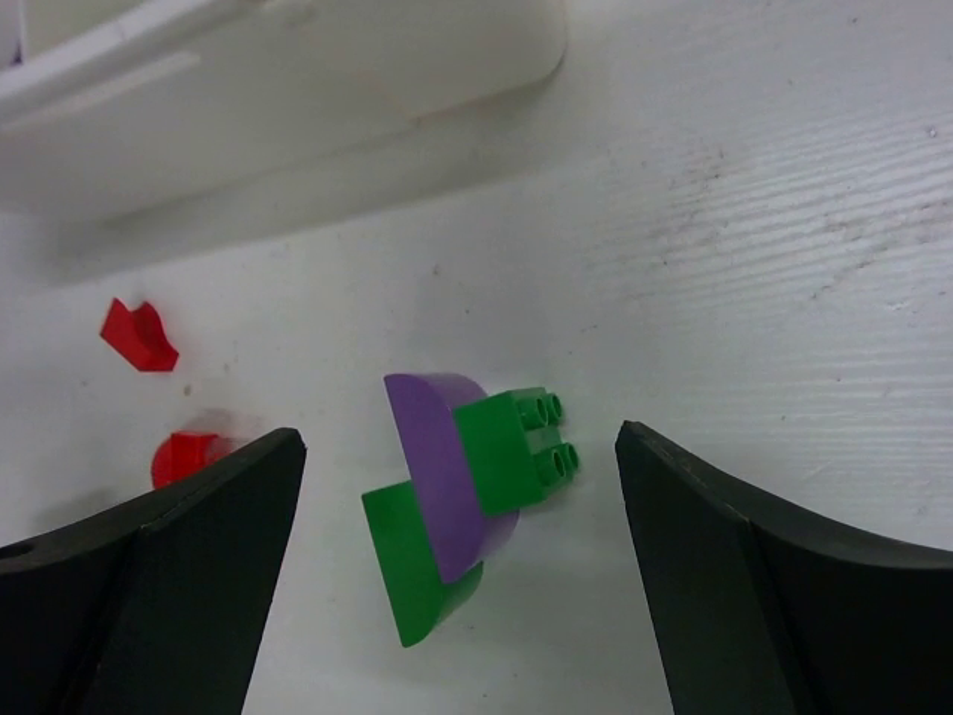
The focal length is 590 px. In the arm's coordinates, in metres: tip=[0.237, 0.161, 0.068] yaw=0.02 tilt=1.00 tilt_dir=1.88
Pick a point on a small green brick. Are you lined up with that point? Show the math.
Small green brick: at (521, 461)
Spot straight below the gripper: (485, 434)
Offset right in the image ≈ 0.010 m
Offset up in the image ≈ -0.007 m
Image right, in the arm's axes = (cos(yaw), sin(yaw)) = (cos(0.02), sin(0.02)) = (1.000, 0.020)
Image up, in the arm's axes = (-sin(yaw), cos(yaw)) = (-0.020, 1.000)
Move = offset right * image right + offset up * image up = 0.010 * (1.000, 0.020) + (-0.007) * (-0.020, 1.000) = (0.010, -0.007) m
Goal = tip + move = (0.237, 0.161) + (0.010, -0.007) = (0.247, 0.154) m
Length of the move = sqrt(0.010^2 + (-0.007)^2) = 0.012 m
Lined up (within 0.02 m)? 0.012 < 0.02, so yes
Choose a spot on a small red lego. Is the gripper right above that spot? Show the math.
Small red lego: at (134, 334)
Spot straight below the gripper: (485, 434)
Offset right in the image ≈ -0.167 m
Offset up in the image ≈ 0.039 m
Image right, in the arm's axes = (cos(yaw), sin(yaw)) = (cos(0.02), sin(0.02)) = (1.000, 0.020)
Image up, in the arm's axes = (-sin(yaw), cos(yaw)) = (-0.020, 1.000)
Move = offset right * image right + offset up * image up = -0.167 * (1.000, 0.020) + 0.039 * (-0.020, 1.000) = (-0.168, 0.036) m
Goal = tip + move = (0.237, 0.161) + (-0.168, 0.036) = (0.069, 0.197) m
Length of the move = sqrt((-0.168)^2 + 0.036^2) = 0.172 m
Lined up (within 0.02 m)? 0.172 >= 0.02, so no
